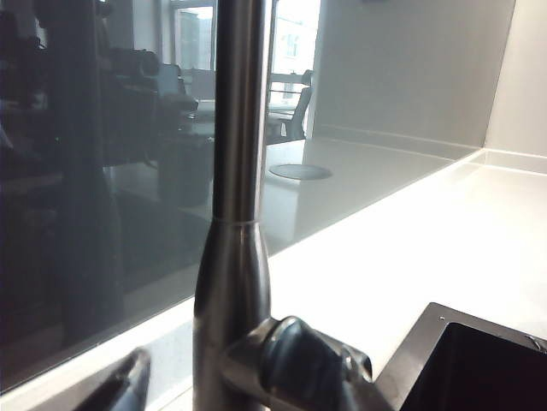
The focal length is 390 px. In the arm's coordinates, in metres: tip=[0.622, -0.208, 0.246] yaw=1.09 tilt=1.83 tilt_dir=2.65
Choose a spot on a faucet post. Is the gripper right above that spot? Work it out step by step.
Faucet post: at (235, 171)
Spot straight below the gripper: below the picture
Error right in the picture ≈ -0.011 m
Error up in the picture ≈ 0.088 m
Picture right, in the arm's axes = (cos(yaw), sin(yaw)) = (cos(1.09), sin(1.09)) = (0.462, 0.887)
Picture up, in the arm's axes = (-sin(yaw), cos(yaw)) = (-0.887, 0.462)
Move = error right × picture right + error up × picture up = -0.011 × (0.462, 0.887) + 0.088 × (-0.887, 0.462) = (-0.083, 0.031) m
Target = tip + move = (0.622, -0.208) + (-0.083, 0.031) = (0.539, -0.177) m
Distance to move = √((-0.083)² + 0.031²) = 0.089 m
Lined up (within 0.02 m)? 0.089 ≥ 0.02, so no
